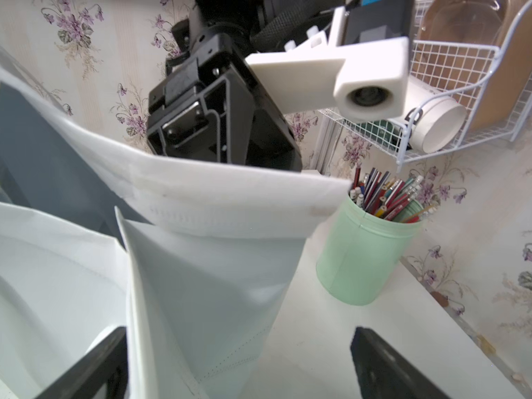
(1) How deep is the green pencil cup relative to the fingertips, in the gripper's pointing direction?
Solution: 19.7 centimeters ahead.
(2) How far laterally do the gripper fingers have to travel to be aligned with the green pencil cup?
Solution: 16.8 centimeters right to line up with the green pencil cup.
